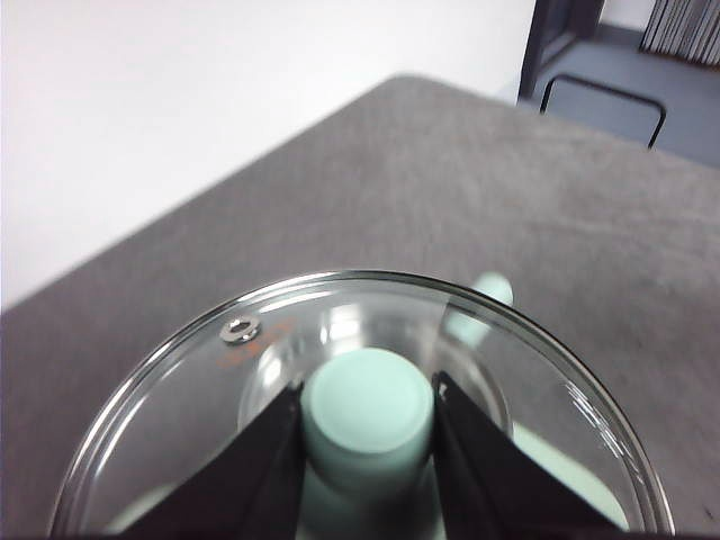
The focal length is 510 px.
[request] If I'm looking through this camera, how far away is the point at (116,429)?
a) 54.0 cm b) 15.4 cm c) 28.9 cm d) 8.3 cm
[reply] b
[request] Compared with the point at (18,128), is the point at (152,183) closer to the camera?
a) No b) Yes
[reply] a
[request] How much farther than the point at (340,465) is the point at (648,488) from the camera?
a) 3.7 cm b) 2.2 cm
[reply] a
